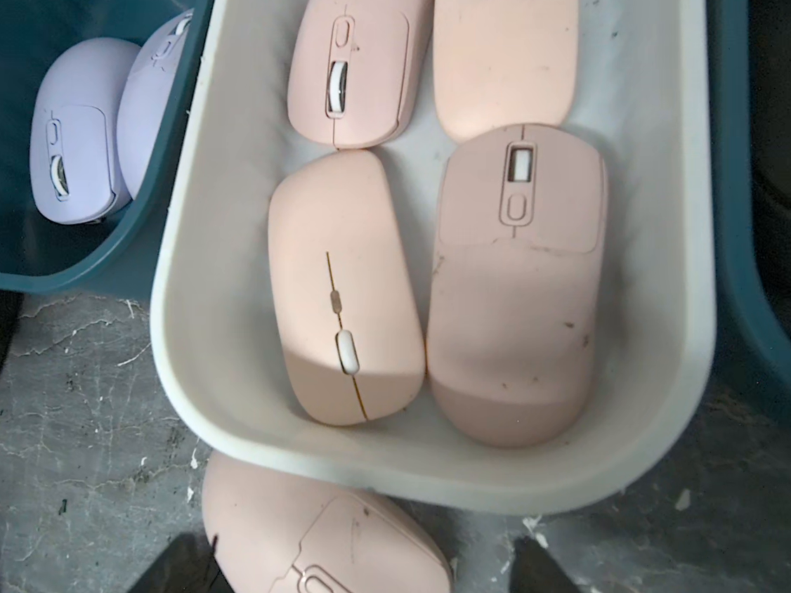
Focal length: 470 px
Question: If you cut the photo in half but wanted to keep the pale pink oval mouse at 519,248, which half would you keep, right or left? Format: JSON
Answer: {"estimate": "right"}

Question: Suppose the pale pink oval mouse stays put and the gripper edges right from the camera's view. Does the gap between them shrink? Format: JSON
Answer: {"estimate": "yes"}

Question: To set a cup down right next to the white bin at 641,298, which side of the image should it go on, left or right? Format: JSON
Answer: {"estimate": "right"}

